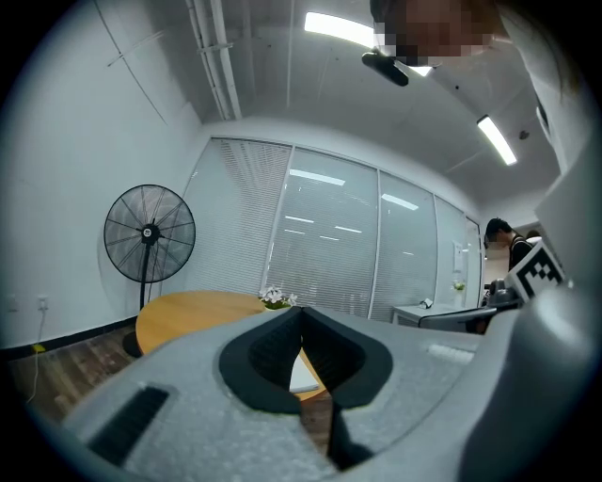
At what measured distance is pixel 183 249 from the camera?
104.1 cm

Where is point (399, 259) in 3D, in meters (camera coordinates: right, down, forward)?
(1.131, 0.250, 1.433)

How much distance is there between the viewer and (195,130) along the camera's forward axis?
1.285 metres

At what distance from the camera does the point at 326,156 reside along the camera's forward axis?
1.542 metres

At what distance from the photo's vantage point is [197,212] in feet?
4.076

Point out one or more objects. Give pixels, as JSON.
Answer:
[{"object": "notebook", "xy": [308, 375]}, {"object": "standing fan", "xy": [148, 236]}]

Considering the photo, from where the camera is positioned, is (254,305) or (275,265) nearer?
(254,305)

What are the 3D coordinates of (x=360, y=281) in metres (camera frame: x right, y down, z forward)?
(0.604, 0.438, 1.336)

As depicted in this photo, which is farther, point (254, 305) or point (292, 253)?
point (292, 253)

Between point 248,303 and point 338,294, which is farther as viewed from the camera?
point 338,294

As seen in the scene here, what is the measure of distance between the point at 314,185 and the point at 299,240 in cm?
60.7

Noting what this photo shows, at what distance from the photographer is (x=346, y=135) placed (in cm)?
166.0

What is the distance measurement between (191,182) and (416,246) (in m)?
2.762

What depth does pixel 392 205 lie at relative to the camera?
60.75 inches

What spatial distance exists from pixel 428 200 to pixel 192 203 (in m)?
3.086

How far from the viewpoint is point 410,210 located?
157.7 centimetres

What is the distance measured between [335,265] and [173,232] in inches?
58.82

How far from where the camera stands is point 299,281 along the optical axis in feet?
4.149
